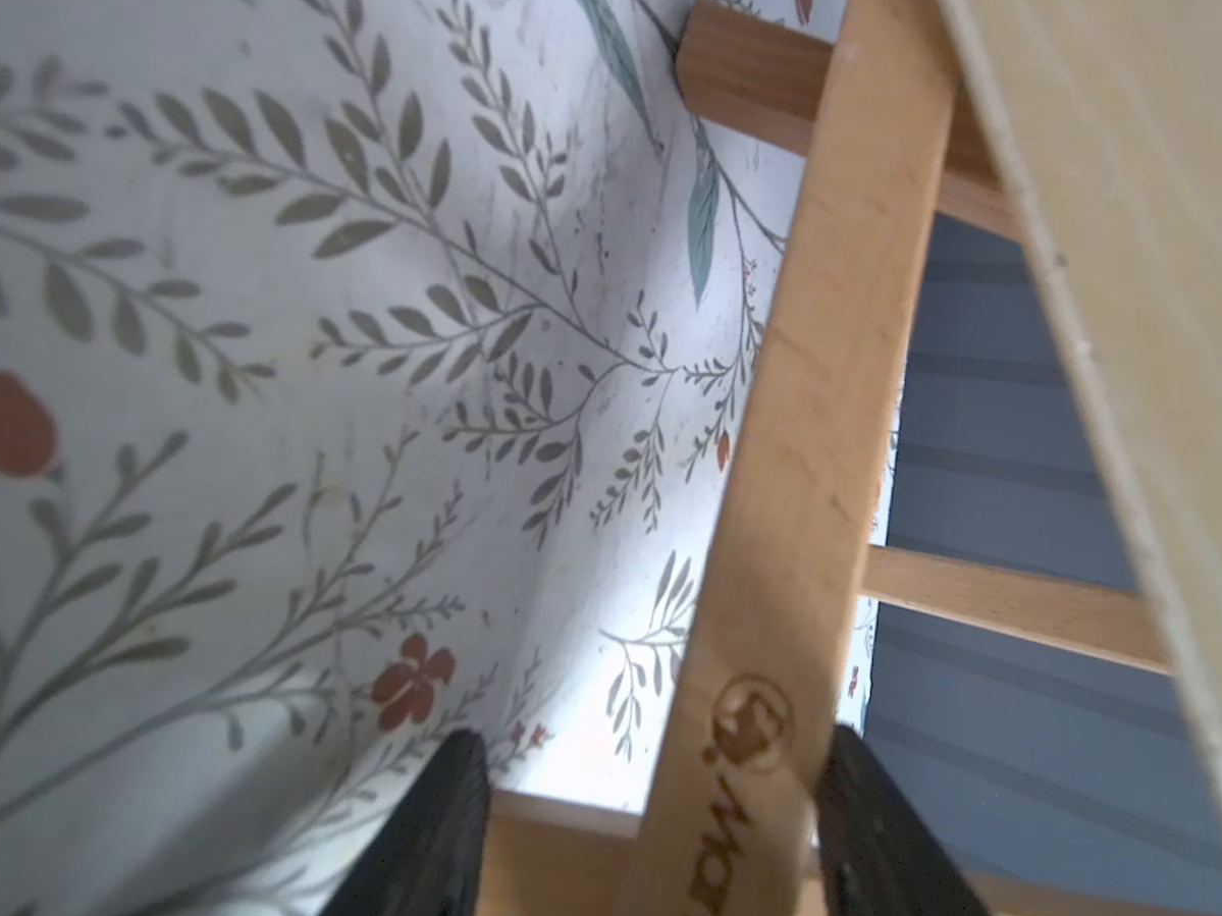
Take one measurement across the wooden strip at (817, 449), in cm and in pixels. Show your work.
Real span ≈ 2.0 cm
Edge pixels: (741, 430), (883, 466)
Apparent span = √((883 − 741)² + (466 − 430)²) = 146 px
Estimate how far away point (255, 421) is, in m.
0.081
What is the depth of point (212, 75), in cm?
7.4
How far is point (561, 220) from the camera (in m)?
0.125
